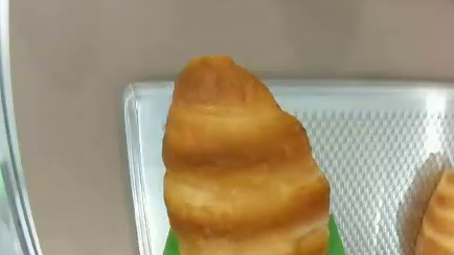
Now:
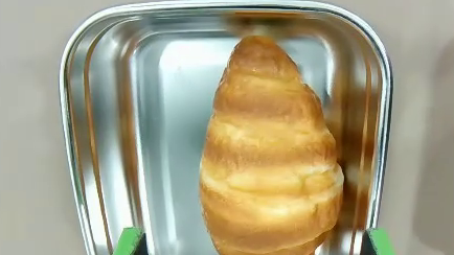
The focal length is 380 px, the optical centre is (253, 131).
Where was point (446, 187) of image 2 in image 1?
out of view
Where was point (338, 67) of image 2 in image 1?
out of view
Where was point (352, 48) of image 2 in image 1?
out of view
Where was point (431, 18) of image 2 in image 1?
out of view
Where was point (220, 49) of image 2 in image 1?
out of view
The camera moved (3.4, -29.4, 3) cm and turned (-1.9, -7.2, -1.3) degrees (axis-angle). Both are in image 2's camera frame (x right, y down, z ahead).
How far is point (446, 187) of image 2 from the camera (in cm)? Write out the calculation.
In image 1: out of view, so can't triangulate
Estimated depth ~ 20.3 cm
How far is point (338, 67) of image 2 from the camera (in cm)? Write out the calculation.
In image 1: out of view, so can't triangulate
Estimated depth ~ 18.1 cm
